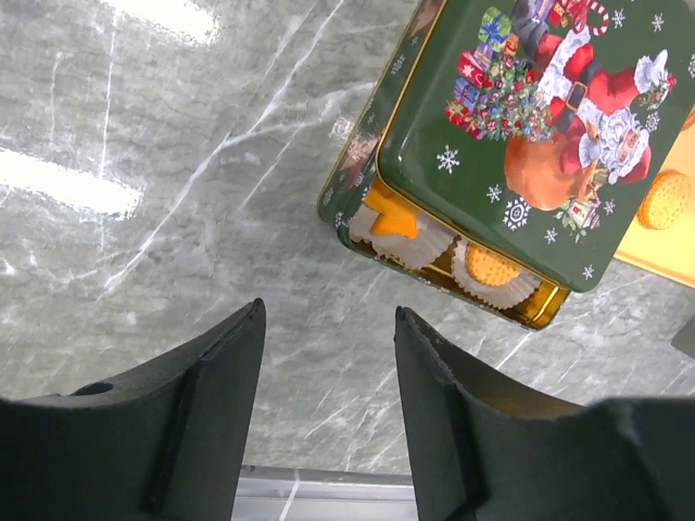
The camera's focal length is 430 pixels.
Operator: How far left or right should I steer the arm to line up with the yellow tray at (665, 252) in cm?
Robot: right 29.0cm
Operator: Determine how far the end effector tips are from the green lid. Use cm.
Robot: 14.6cm
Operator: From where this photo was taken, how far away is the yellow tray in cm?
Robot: 37.7cm
